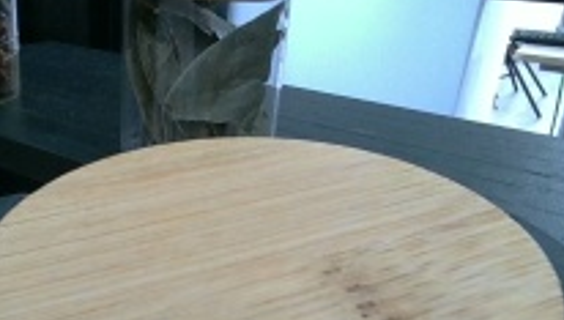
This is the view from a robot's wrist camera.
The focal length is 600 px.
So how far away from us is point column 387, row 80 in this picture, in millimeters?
Its depth is about 1867 mm.
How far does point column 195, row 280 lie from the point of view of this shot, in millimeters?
It's 74 mm away.
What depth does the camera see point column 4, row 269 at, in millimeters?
72 mm from the camera.
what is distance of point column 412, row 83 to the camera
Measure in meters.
1.843 m, roughly.
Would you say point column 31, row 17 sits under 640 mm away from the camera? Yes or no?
No.
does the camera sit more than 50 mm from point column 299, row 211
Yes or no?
Yes.
